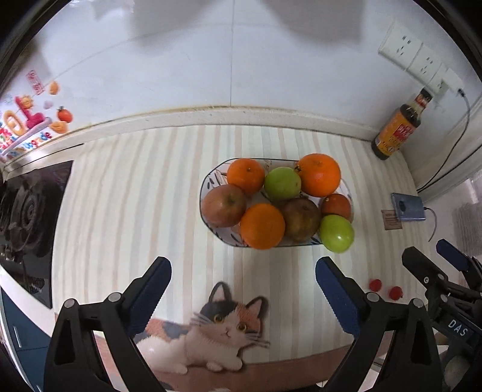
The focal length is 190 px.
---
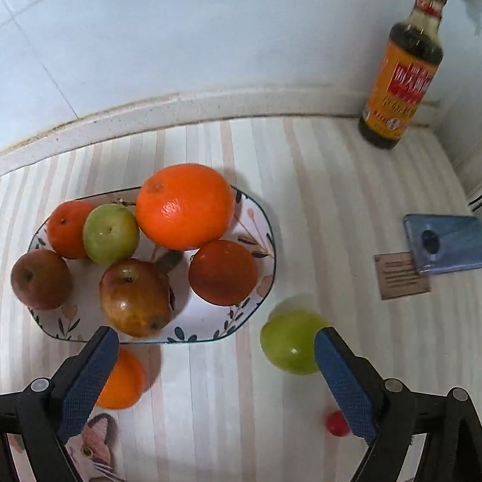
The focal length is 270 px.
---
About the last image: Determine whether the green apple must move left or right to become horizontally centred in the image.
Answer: right
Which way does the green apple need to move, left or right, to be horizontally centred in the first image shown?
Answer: left
